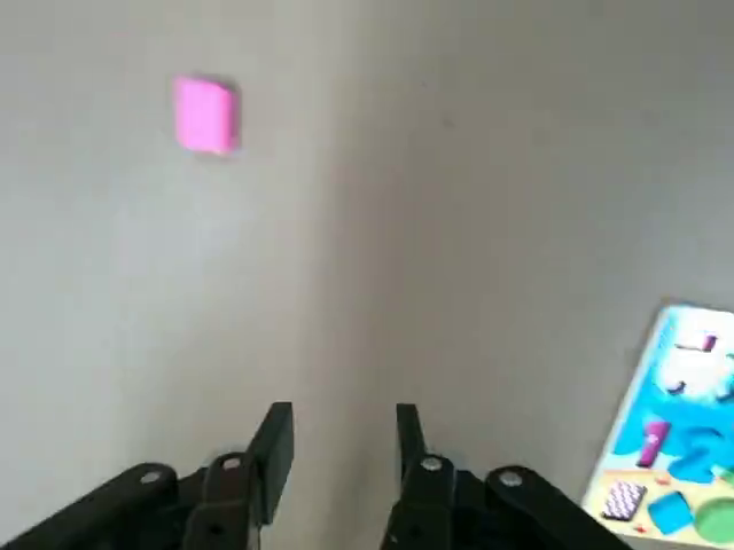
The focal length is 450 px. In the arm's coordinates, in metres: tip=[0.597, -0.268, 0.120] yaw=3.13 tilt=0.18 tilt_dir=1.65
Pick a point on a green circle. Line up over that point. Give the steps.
Green circle: pixel (715, 516)
Where the gripper would land: (355, 301)
Gap right in the picture ≈ 0.260 m
Gap up in the picture ≈ -0.168 m
Picture right, in the arm's axes = (cos(yaw), sin(yaw)) = (cos(3.13), sin(3.13)) = (-1.000, 0.012)
Picture up, in the arm's axes = (-sin(yaw), cos(yaw)) = (-0.012, -1.000)
Move = gap right × picture right + gap up × picture up = 0.260 × (-1.000, 0.012) + (-0.168) × (-0.012, -1.000) = (-0.258, 0.171) m
New position = tip + move = (0.597, -0.268) + (-0.258, 0.171) = (0.339, -0.097) m
Distance to move = √((-0.258)² + 0.171²) = 0.310 m
Lined up already (within 0.02 m)? 0.310 ≥ 0.02, so no
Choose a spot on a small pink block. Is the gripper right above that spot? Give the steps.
Small pink block: pixel (204, 103)
Where the gripper would land: (355, 301)
Gap right in the picture ≈ -0.076 m
Gap up in the picture ≈ 0.114 m
Picture right, in the arm's axes = (cos(yaw), sin(yaw)) = (cos(3.13), sin(3.13)) = (-1.000, 0.012)
Picture up, in the arm's axes = (-sin(yaw), cos(yaw)) = (-0.012, -1.000)
Move = gap right × picture right + gap up × picture up = -0.076 × (-1.000, 0.012) + 0.114 × (-0.012, -1.000) = (0.075, -0.115) m
New position = tip + move = (0.597, -0.268) + (0.075, -0.115) = (0.672, -0.383) m
Distance to move = √(0.075² + (-0.115)²) = 0.137 m
Lined up (within 0.02 m)? 0.137 ≥ 0.02, so no
